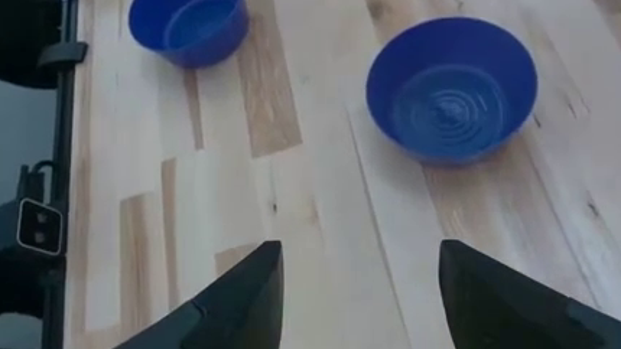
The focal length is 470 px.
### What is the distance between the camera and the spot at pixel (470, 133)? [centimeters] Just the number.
35.4

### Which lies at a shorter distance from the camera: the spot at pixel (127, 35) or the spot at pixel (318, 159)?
spot at pixel (318, 159)

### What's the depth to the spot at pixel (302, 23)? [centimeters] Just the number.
44.8

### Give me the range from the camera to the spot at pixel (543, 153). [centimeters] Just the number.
33.7

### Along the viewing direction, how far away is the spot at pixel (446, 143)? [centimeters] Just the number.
35.6

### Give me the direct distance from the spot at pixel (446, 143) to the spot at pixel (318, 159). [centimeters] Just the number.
10.2

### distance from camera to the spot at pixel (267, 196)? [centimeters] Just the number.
38.2

